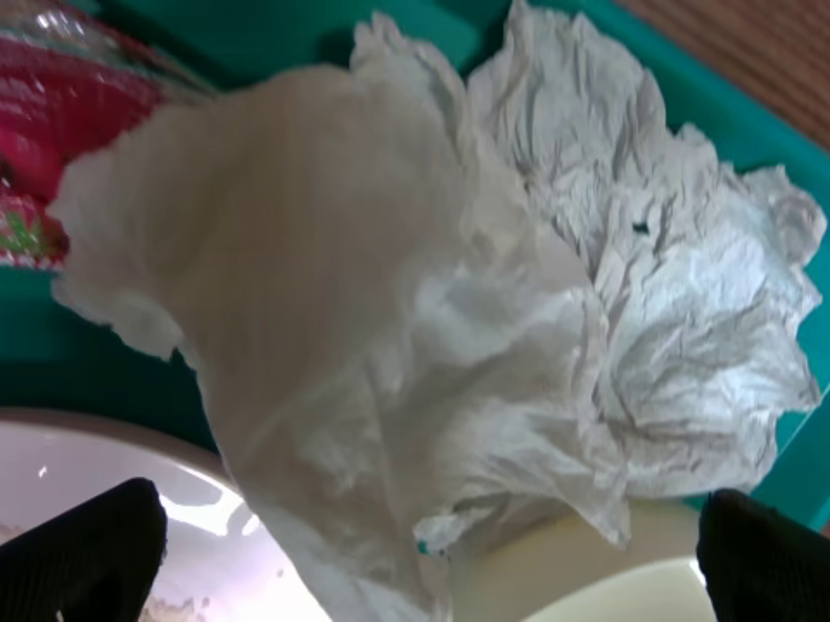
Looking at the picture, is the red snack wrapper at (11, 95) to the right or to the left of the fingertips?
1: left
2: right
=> 1
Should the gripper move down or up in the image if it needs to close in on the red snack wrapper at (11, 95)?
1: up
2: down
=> 1
